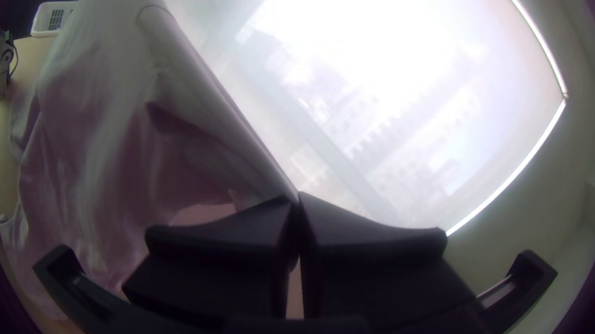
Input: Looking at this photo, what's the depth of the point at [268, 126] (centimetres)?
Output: 81.6
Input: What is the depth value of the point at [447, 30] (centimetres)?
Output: 47.0
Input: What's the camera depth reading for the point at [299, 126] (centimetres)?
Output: 77.5
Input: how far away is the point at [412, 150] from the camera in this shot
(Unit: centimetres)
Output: 65.9
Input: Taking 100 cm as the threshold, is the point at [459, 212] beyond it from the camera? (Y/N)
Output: N.
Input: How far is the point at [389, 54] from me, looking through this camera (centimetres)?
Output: 58.2
